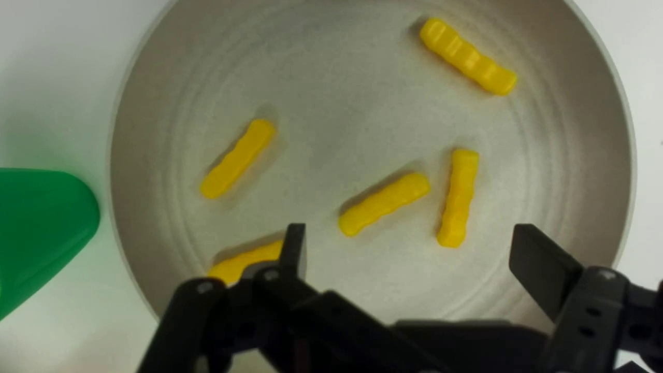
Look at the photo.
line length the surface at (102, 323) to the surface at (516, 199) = 27.2cm
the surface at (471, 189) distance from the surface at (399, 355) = 14.4cm
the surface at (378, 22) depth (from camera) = 19.2cm
